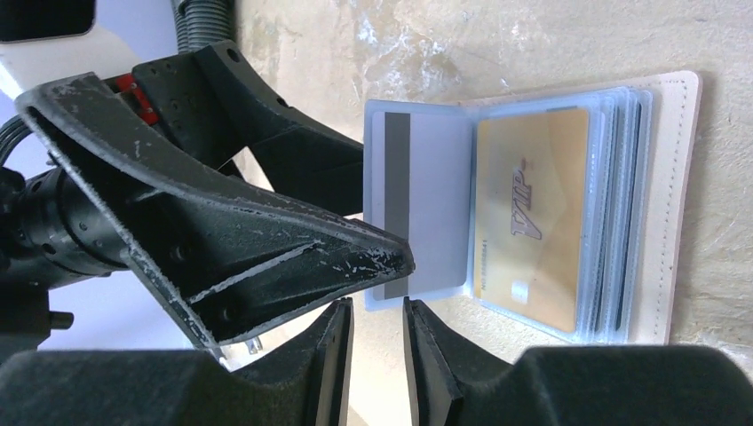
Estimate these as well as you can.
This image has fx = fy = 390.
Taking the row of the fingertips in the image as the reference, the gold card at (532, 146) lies above it.
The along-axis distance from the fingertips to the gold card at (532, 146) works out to 0.046 meters.
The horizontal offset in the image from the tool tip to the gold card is 0.063 meters right.
